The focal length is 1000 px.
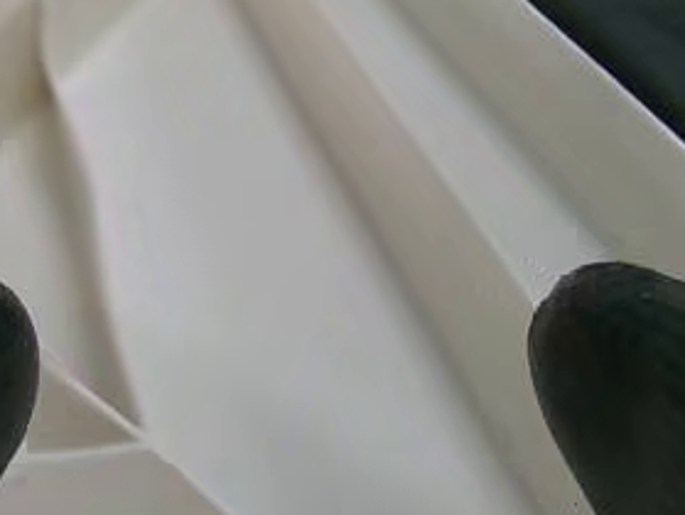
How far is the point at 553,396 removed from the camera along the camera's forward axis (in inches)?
3.98

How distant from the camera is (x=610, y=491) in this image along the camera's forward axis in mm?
93

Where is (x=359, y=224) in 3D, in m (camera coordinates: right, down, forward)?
(0.003, -0.007, 0.207)

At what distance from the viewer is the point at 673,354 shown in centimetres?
8.0

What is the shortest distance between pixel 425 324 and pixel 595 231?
4.2 centimetres

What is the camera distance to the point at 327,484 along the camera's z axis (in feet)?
0.492

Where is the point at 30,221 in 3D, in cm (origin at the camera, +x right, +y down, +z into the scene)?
(-6.3, -0.7, 19.6)

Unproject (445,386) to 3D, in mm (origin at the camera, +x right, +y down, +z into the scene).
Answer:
(16, 21, 170)

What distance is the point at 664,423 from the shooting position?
83mm

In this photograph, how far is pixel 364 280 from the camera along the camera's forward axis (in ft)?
0.631

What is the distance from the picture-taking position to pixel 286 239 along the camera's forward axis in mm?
200

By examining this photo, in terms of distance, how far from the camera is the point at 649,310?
8.5 centimetres

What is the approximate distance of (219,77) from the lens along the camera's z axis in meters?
0.248
